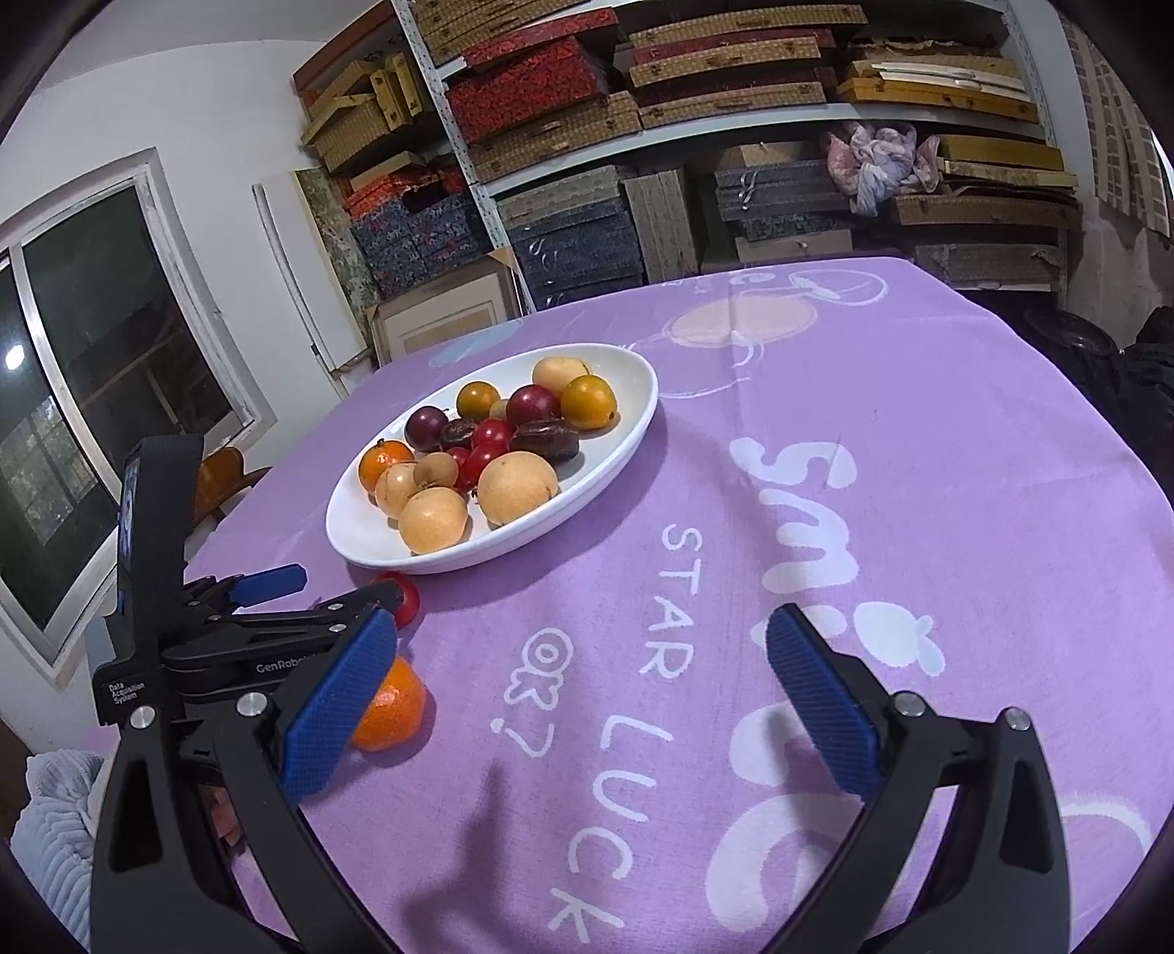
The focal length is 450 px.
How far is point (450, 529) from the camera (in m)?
0.248
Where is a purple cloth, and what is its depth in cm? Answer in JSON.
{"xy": [858, 448], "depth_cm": 22.5}
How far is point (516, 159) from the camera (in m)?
1.089
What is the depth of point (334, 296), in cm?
142.9
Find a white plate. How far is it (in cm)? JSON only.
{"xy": [360, 531], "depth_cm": 29.4}
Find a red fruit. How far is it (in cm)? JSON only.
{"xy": [532, 402], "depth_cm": 30.7}
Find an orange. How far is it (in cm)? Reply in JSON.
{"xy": [393, 717], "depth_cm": 15.5}
